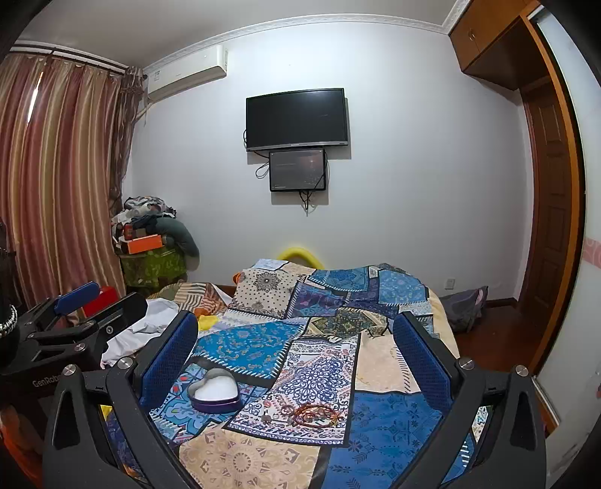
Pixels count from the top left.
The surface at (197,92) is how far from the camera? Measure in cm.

160.4 cm

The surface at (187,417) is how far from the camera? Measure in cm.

29.4 cm

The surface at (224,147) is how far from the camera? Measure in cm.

167.7 cm

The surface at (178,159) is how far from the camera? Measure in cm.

177.5 cm

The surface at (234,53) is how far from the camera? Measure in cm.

145.2 cm

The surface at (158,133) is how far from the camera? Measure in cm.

176.1 cm

